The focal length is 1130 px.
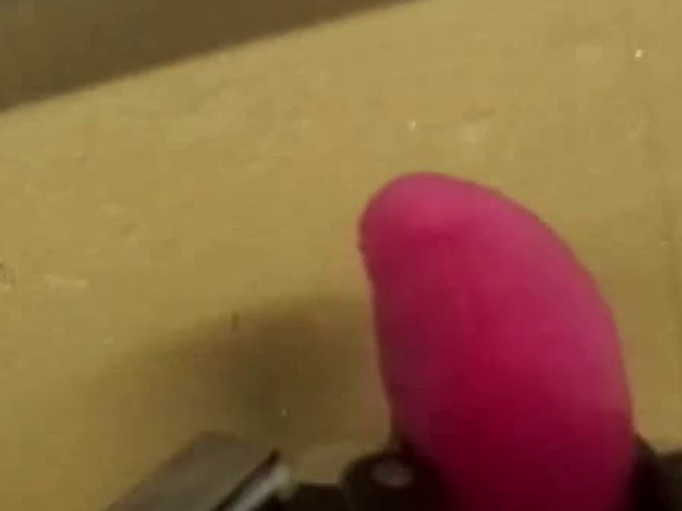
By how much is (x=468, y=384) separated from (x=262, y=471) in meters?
0.030

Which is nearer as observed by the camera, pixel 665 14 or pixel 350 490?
pixel 350 490

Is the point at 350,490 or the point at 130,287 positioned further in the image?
the point at 130,287

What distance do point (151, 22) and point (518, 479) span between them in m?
0.119

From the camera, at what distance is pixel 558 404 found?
0.444 feet

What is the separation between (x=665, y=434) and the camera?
0.787 ft

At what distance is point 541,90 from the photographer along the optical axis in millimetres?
222

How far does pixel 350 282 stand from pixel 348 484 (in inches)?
4.00

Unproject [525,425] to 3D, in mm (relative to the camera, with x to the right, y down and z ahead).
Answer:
(22, 20, 134)

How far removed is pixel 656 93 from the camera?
0.224m

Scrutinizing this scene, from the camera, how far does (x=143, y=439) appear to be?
0.744 feet

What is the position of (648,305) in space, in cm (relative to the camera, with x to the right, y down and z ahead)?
(6.3, 1.0, 23.4)

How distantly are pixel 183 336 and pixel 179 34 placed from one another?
5.8 centimetres

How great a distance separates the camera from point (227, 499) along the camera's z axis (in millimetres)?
117

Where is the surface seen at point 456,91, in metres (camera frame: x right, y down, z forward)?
(0.022, -0.031, 0.220)

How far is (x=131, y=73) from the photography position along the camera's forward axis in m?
0.212

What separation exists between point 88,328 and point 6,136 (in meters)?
0.040

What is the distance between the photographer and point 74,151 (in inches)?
8.39

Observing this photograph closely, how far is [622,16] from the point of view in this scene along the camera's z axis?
220 millimetres

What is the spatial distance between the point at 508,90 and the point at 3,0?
9.6cm
